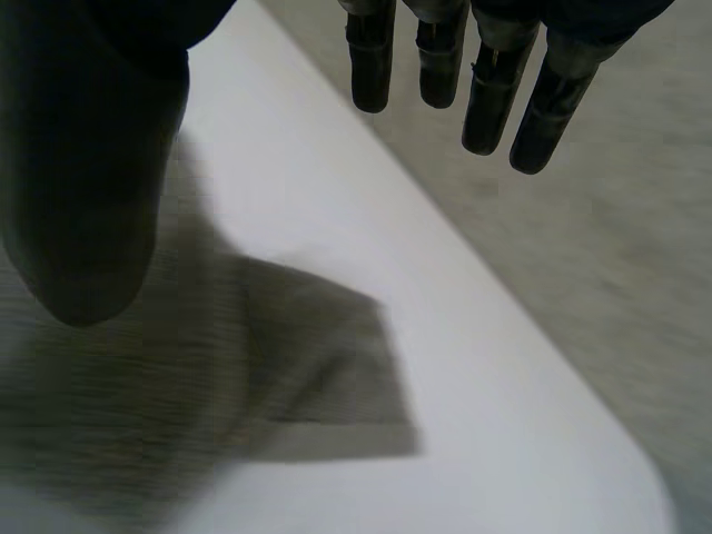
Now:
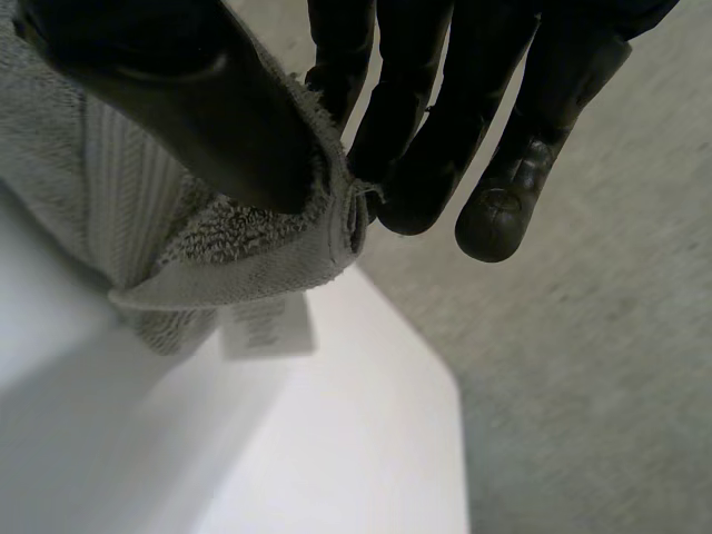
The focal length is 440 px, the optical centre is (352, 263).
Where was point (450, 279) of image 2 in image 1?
[662, 355]
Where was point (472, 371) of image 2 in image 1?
[688, 470]
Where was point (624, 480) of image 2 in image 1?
out of view
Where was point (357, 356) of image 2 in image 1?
[551, 458]
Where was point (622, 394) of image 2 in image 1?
out of view
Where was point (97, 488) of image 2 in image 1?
out of view
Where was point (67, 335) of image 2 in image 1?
[270, 469]
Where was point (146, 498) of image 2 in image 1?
out of view
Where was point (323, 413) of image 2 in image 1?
out of view
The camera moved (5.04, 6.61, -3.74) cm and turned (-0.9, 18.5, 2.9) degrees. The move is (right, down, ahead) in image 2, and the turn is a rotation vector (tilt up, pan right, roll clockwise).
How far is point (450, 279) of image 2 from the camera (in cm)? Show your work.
Same point in image 1: (662, 355)
Lens distortion: small
Without the rotation = (662, 355) rotated by (0.9, -18.5, -2.9) degrees = (486, 325)
Parallax in y = 325 - 279 = 46 px
Pixels from centre = 325 - 263 = 62 px
Depth = (focal length · move down - pixels from centre · move ahead) / parallax = (440 · 6.61 - 62 · (-3.74)) / 46 = (2908.4 - (-231.88)) / 46 = 3140.28 / 46 = 68.3 cm
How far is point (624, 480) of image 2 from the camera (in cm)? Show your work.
Same point in image 1: out of view, so can't triangulate
Estimated depth ≈ 71.3 cm
